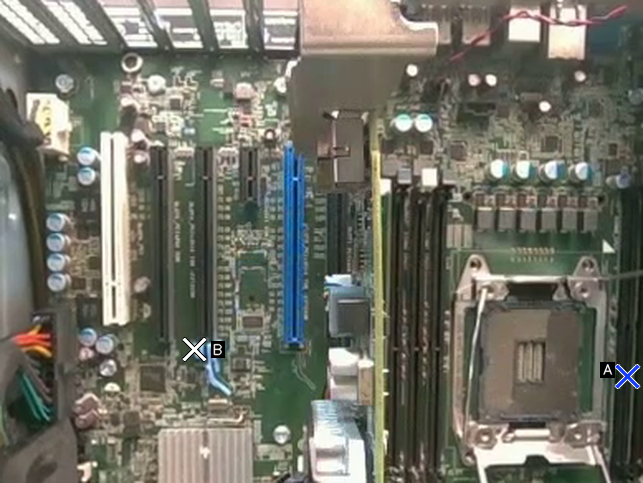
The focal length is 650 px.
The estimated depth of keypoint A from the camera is 0.318m.
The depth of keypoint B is 0.296m.
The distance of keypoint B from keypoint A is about 0.212m.
